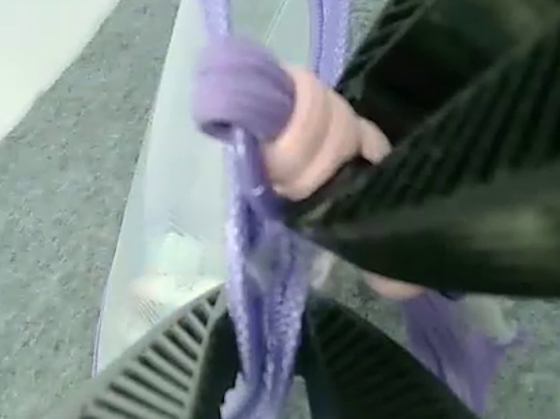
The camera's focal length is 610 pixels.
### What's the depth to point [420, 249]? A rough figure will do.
69 mm from the camera.

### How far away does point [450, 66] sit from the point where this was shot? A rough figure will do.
90 mm.

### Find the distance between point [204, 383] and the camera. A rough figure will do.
It's 99 mm away.

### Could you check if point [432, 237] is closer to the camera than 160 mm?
Yes.

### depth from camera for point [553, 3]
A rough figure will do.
Maybe 82 mm.

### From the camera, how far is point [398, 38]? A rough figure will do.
Maybe 89 mm.

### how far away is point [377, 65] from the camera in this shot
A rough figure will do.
Its depth is about 92 mm.

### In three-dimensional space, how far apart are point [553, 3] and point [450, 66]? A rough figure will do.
My estimate is 16 mm.

